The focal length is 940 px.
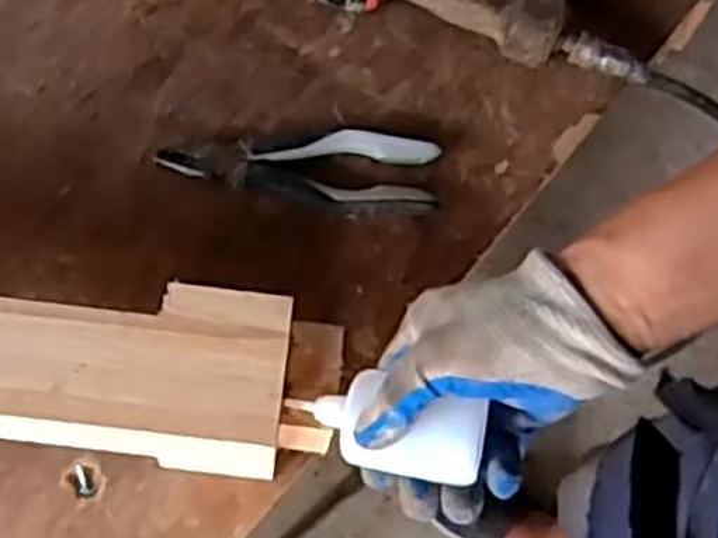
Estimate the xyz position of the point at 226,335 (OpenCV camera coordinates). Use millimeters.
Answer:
(-74, 35, 524)

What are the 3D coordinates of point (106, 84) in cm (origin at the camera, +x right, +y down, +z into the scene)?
(-19.0, -13.9, 68.7)

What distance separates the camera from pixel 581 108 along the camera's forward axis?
2.342 ft

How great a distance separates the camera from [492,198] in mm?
677

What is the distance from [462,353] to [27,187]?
0.360 m

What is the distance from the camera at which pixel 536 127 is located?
2.294 feet

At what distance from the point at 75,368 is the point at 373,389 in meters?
0.160

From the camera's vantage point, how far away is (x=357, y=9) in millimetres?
702

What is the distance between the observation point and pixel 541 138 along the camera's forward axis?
69.8 centimetres

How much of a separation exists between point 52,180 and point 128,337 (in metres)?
0.196

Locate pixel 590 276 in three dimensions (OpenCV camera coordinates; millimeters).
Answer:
(108, 2, 447)

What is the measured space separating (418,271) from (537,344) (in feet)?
0.705

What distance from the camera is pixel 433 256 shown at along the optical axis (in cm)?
65.9

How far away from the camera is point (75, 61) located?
27.28 inches

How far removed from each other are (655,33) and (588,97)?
8.7 cm

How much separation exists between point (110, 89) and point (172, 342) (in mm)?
257

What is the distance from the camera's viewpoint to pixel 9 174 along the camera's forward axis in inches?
25.76

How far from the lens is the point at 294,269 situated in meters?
0.641
